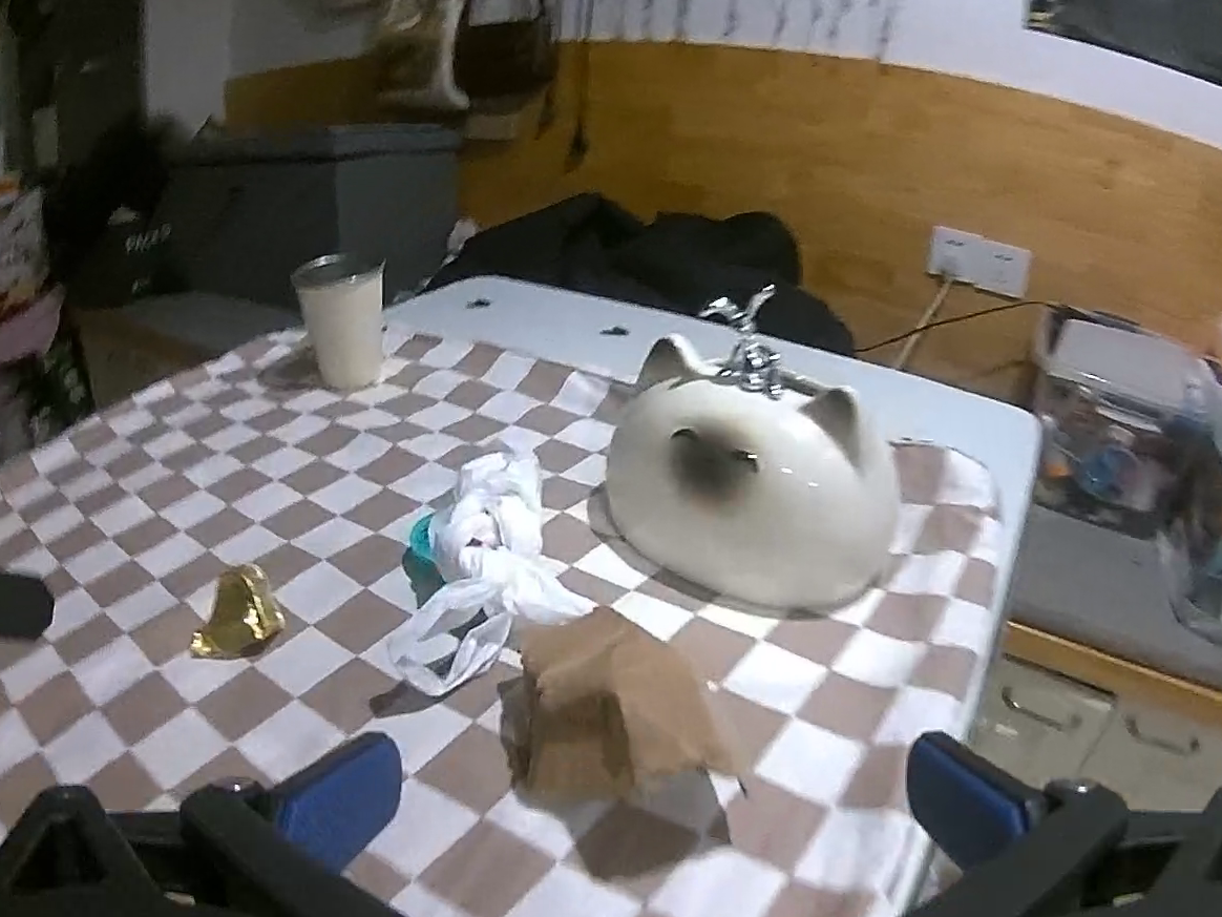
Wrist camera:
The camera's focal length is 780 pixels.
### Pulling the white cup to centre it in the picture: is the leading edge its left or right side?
Right.

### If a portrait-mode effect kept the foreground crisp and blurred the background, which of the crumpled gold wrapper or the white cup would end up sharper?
The crumpled gold wrapper.

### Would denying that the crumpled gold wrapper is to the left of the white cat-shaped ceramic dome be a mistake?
Yes.

